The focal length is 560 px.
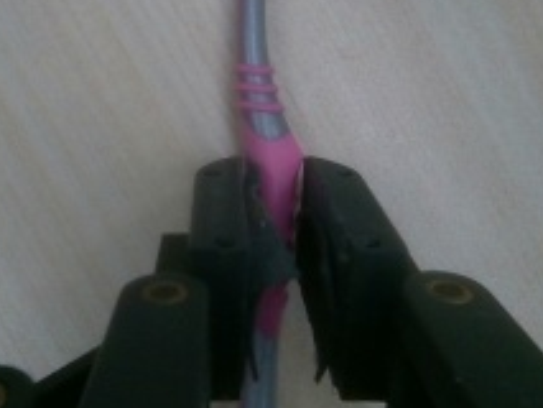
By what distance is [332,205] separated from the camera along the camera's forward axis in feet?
0.274

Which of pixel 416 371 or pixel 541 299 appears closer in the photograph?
pixel 416 371

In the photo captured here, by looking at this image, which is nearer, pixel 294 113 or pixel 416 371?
pixel 416 371

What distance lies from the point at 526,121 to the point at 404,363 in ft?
0.253

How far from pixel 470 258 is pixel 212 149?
62 millimetres

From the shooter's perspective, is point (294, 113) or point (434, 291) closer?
point (434, 291)

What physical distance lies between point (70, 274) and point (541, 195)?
10.6 cm

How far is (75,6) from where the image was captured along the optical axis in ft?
0.366

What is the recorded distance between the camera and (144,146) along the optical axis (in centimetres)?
11.7

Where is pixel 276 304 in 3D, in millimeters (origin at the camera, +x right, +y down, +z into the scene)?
(1, 17, 95)

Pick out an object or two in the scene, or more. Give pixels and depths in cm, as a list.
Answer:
- slim pink-and-grey plastic toothbrush [253,31]: 11.3 cm

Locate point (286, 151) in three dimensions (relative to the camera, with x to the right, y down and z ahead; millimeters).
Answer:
(2, -9, 97)

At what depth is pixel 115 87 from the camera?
0.376ft

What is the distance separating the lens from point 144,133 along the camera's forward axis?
116 millimetres

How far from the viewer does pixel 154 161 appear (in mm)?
117

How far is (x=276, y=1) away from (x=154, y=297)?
75 mm

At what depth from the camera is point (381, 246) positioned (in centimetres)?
7.5

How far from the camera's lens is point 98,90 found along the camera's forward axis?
0.374 feet
